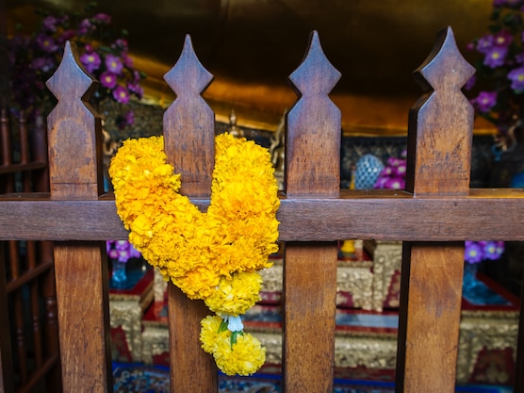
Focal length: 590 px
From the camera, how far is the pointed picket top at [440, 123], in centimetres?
75.7 centimetres.

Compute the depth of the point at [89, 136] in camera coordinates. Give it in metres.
0.766 metres.

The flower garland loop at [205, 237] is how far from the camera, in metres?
0.730 metres.

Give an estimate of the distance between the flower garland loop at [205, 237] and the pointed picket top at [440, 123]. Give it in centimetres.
33.3 centimetres.

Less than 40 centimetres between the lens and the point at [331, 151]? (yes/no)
No.

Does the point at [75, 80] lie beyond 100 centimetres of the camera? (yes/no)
No.

